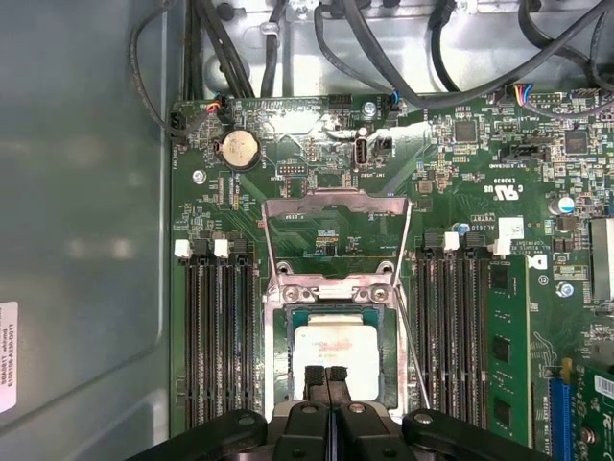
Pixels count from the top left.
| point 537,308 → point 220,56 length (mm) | 227 |
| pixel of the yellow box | Yellow box not visible. |
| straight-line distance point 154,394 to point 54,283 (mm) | 98 |
